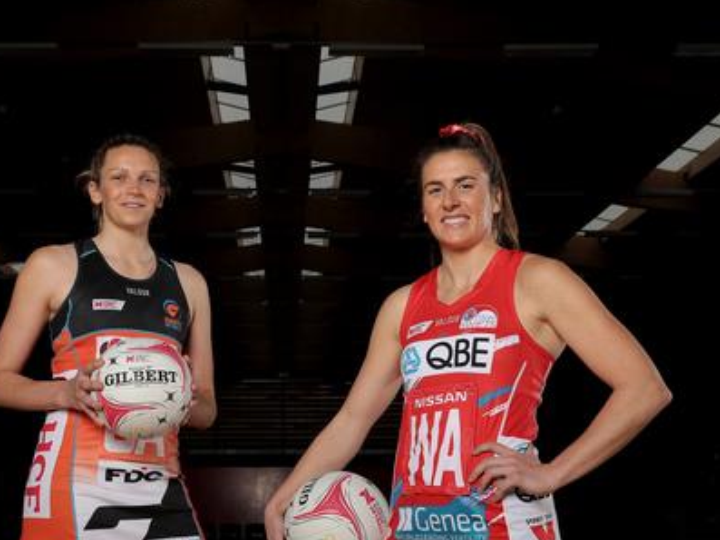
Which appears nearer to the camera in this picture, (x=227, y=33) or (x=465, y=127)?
(x=465, y=127)

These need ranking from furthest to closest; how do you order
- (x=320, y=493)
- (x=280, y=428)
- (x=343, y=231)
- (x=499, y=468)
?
(x=280, y=428), (x=343, y=231), (x=320, y=493), (x=499, y=468)

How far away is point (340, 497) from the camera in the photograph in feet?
7.69

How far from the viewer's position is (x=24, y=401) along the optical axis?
269 centimetres

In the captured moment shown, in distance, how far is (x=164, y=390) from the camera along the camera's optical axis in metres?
2.60

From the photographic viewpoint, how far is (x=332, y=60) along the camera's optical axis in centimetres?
1284

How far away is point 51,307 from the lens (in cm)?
283

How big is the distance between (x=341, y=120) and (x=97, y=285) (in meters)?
12.6

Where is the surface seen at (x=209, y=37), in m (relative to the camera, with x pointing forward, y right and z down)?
(10.73, -1.40, -2.17)

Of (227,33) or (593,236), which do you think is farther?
(593,236)

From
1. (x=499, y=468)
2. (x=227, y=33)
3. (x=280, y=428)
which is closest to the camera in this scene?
(x=499, y=468)

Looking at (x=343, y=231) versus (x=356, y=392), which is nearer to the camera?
(x=356, y=392)

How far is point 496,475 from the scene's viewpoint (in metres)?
2.00

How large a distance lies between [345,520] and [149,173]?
1.07 m

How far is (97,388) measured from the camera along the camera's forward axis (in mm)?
2563

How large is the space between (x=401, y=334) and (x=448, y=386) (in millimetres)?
258

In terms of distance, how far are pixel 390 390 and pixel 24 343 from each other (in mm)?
913

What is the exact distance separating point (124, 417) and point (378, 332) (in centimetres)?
60

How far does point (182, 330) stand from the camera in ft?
9.57

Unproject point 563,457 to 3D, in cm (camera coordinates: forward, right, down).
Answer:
(207, 36, 33)

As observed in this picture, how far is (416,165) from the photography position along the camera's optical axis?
8.26ft

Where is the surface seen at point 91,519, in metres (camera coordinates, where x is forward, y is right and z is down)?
(2.65, -0.62, 0.57)

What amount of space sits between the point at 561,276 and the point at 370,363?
547mm
